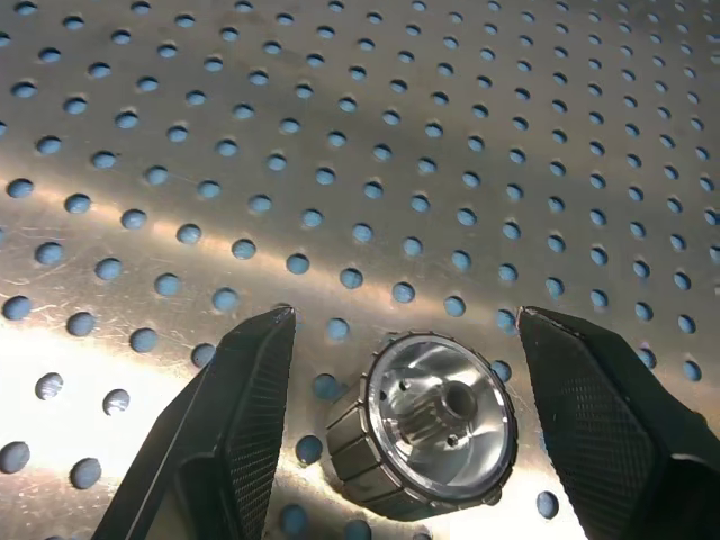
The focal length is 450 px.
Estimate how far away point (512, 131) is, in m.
0.19
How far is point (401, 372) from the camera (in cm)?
10.1
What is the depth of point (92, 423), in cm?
11.5
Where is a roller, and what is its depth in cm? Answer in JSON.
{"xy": [425, 423], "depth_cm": 9.7}
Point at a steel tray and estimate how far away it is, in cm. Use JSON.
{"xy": [339, 170], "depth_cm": 16.6}
